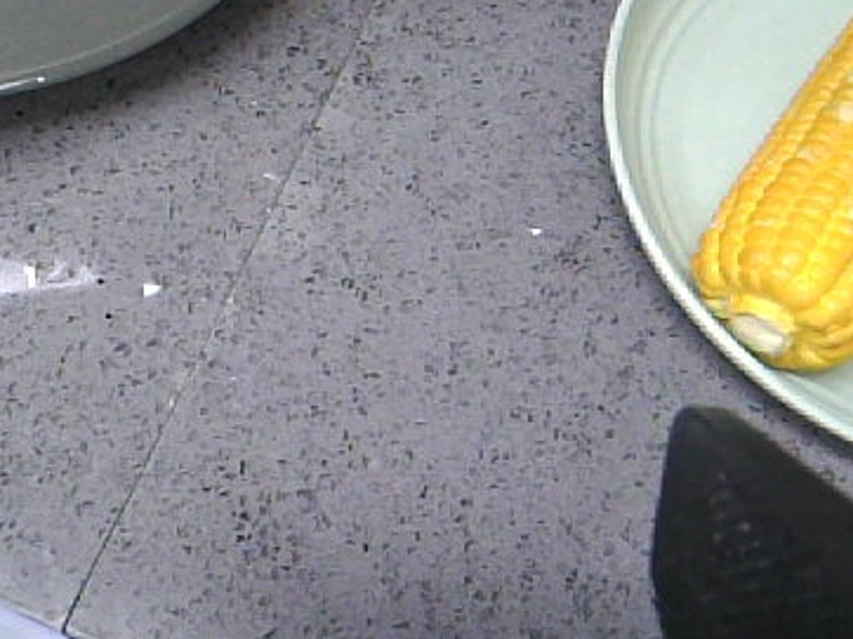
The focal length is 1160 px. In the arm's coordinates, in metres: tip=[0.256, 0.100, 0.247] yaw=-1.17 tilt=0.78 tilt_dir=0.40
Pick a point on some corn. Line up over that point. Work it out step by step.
Corn: pixel (818, 239)
Spot straight below the gripper: (314, 616)
Gap right in the image: about 0.119 m
Gap up in the image: about 0.085 m
Image right, in the arm's axes = (cos(yaw), sin(yaw)) = (cos(-1.17), sin(-1.17)) = (0.390, -0.921)
Image up, in the arm's axes = (-sin(yaw), cos(yaw)) = (0.921, 0.390)
Move = gap right * image right + gap up * image up = 0.119 * (0.390, -0.921) + 0.085 * (0.921, 0.390) = (0.125, -0.076) m
Target = tip + move = (0.256, 0.100) + (0.125, -0.076) = (0.381, 0.024) m
Distance to move = sqrt(0.125^2 + (-0.076)^2) = 0.146 m
Already lined up (within 0.02 m)? 0.146 >= 0.02, so no
